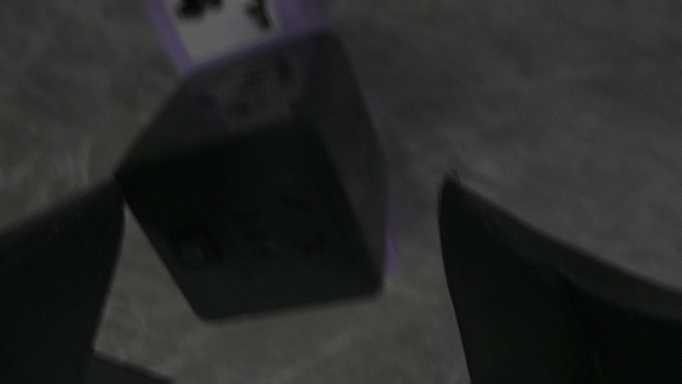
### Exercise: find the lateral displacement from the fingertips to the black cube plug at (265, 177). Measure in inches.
Left by 0.1 inches.

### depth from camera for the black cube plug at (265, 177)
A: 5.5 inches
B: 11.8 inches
A

